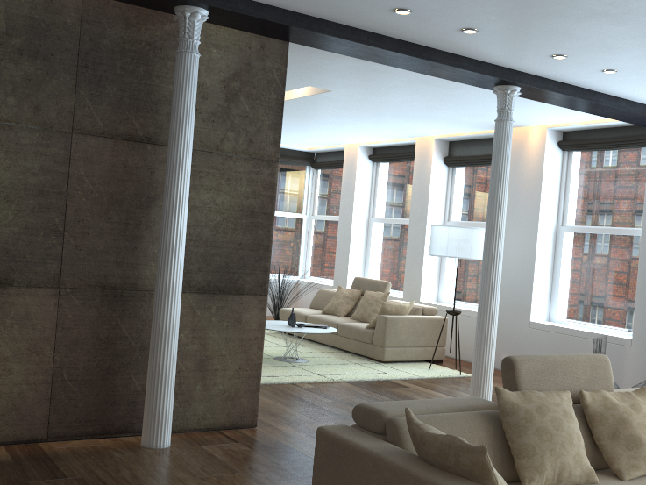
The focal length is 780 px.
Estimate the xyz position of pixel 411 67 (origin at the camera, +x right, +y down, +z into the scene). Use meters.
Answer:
(0.71, -1.41, 6.26)

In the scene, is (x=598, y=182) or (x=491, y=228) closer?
(x=491, y=228)

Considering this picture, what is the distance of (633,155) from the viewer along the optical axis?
28.7 ft

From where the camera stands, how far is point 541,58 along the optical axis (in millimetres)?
6056

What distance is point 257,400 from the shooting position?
19.1 feet

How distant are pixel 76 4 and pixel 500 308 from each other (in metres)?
6.56

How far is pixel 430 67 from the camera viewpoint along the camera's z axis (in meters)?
6.24

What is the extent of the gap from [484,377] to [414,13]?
3.18m

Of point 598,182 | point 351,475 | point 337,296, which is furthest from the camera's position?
point 337,296

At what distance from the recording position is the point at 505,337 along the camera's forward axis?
9.68 meters

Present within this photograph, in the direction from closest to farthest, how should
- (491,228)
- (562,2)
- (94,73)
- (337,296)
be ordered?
1. (562,2)
2. (94,73)
3. (491,228)
4. (337,296)

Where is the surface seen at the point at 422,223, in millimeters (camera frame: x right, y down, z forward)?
(1419, -276, 11157)

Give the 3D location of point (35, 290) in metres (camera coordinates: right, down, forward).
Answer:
(-1.82, 0.31, 4.91)

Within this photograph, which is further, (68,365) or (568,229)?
(568,229)

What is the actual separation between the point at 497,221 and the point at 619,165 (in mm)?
2992

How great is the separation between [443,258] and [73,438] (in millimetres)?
7060

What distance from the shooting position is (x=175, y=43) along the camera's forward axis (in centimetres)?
534

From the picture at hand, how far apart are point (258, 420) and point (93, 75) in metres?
2.86

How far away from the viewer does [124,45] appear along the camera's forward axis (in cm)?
515

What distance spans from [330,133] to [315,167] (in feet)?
8.84

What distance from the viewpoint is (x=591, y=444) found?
4037mm

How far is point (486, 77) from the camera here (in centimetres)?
642
